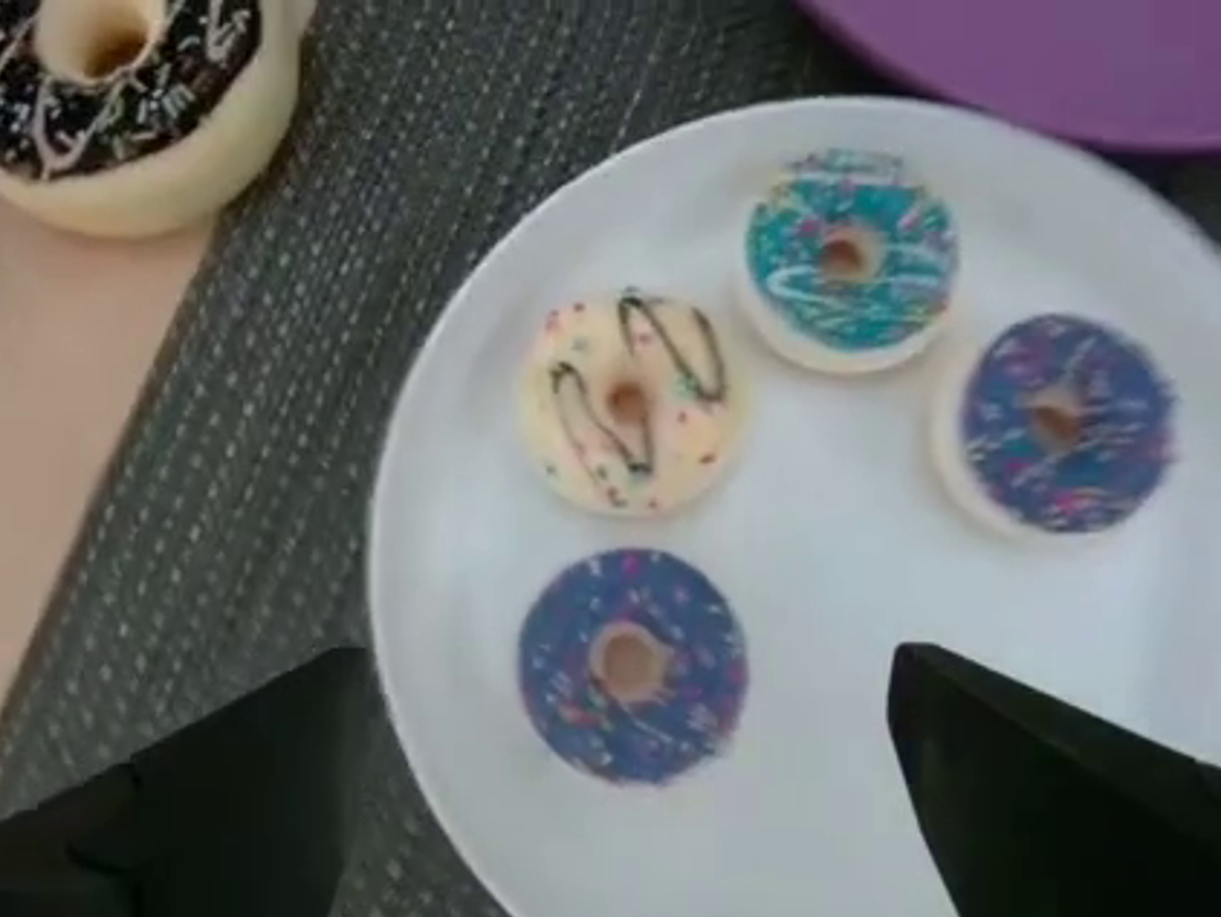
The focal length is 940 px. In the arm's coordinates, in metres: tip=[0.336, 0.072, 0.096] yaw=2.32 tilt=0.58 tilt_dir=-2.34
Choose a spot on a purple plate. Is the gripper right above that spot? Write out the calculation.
Purple plate: pixel (1121, 73)
Going straight down, the gripper lands at: (620, 717)
Gap right in the picture: about 0.120 m
Gap up in the picture: about 0.147 m
Picture right, in the arm's axes = (cos(yaw), sin(yaw)) = (cos(2.32), sin(2.32)) = (-0.681, 0.732)
Picture up, in the arm's axes = (-sin(yaw), cos(yaw)) = (-0.732, -0.681)
Move = gap right * picture right + gap up * picture up = 0.120 * (-0.681, 0.732) + 0.147 * (-0.732, -0.681) = (-0.189, -0.012) m
New position = tip + move = (0.336, 0.072) + (-0.189, -0.012) = (0.147, 0.060) m
Length of the move = sqrt((-0.189)^2 + (-0.012)^2) = 0.189 m
Lined up (within 0.02 m)? 0.189 >= 0.02, so no
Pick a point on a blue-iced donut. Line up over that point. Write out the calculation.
Blue-iced donut: pixel (635, 649)
Going straight down, the gripper lands at: (620, 717)
Gap right in the picture: about 0.004 m
Gap up in the picture: about 0.013 m
Picture right, in the arm's axes = (cos(yaw), sin(yaw)) = (cos(2.32), sin(2.32)) = (-0.681, 0.732)
Picture up, in the arm's axes = (-sin(yaw), cos(yaw)) = (-0.732, -0.681)
Move = gap right * picture right + gap up * picture up = 0.004 * (-0.681, 0.732) + 0.013 * (-0.732, -0.681) = (-0.012, -0.006) m
New position = tip + move = (0.336, 0.072) + (-0.012, -0.006) = (0.324, 0.066) m
Length of the move = sqrt((-0.012)^2 + (-0.006)^2) = 0.013 m
Lined up already (within 0.02 m)? 0.013 < 0.02, so yes
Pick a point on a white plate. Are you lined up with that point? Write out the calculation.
White plate: pixel (736, 895)
Going straight down, the gripper lands at: (620, 717)
Gap right in the picture: about 0.025 m
Gap up in the picture: about -0.037 m
Picture right, in the arm's axes = (cos(yaw), sin(yaw)) = (cos(2.32), sin(2.32)) = (-0.681, 0.732)
Picture up, in the arm's axes = (-sin(yaw), cos(yaw)) = (-0.732, -0.681)
Move = gap right * picture right + gap up * picture up = 0.025 * (-0.681, 0.732) + (-0.037) * (-0.732, -0.681) = (0.010, 0.043) m
New position = tip + move = (0.336, 0.072) + (0.010, 0.043) = (0.346, 0.115) m
Length of the move = sqrt(0.010^2 + 0.043^2) = 0.044 m
Lined up (within 0.02 m)? 0.044 >= 0.02, so no
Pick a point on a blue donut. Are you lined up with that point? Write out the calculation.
Blue donut: pixel (1077, 487)
Going straight down, the gripper lands at: (620, 717)
Gap right in the picture: about 0.095 m
Gap up in the picture: about 0.046 m
Picture right, in the arm's axes = (cos(yaw), sin(yaw)) = (cos(2.32), sin(2.32)) = (-0.681, 0.732)
Picture up, in the arm's axes = (-sin(yaw), cos(yaw)) = (-0.732, -0.681)
Move = gap right * picture right + gap up * picture up = 0.095 * (-0.681, 0.732) + 0.046 * (-0.732, -0.681) = (-0.098, 0.038) m
New position = tip + move = (0.336, 0.072) + (-0.098, 0.038) = (0.238, 0.110) m
Length of the move = sqrt((-0.098)^2 + 0.038^2) = 0.105 m
Lined up (within 0.02 m)? 0.105 >= 0.02, so no
